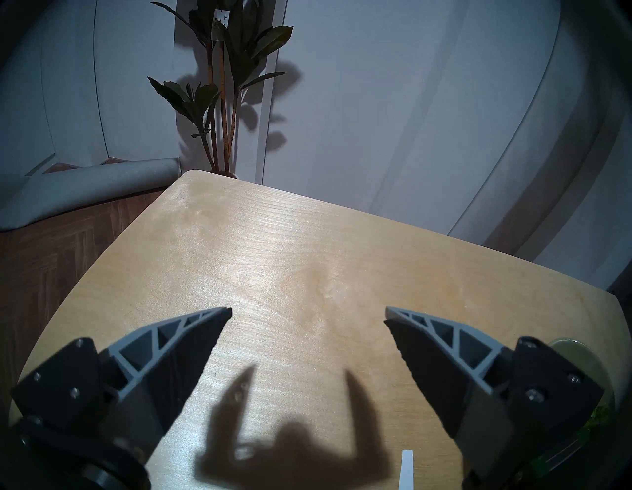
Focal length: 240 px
How far does the spot at (97,159) lie from the point of view of this shot? -> 63.3 inches or so.
From where this photo was taken, how far away is the spot at (181,449)? -> About 5.9 inches from the camera.
Which is farther from the spot the photo was taken from, the spot at (225,396) or the spot at (337,156)? -> The farther one is the spot at (337,156).
which is deeper the spot at (161,178) or the spot at (123,395) -> the spot at (161,178)
How far does the spot at (447,264) lie from the point of view of this shot? -> 14.6 inches.
Now find how far the spot at (123,395) is from the spot at (225,396). -> Best guess: 6.4 inches.
Please compute the straight-line distance between the spot at (161,178) and the spot at (97,159). -> They're about 30.6 inches apart.
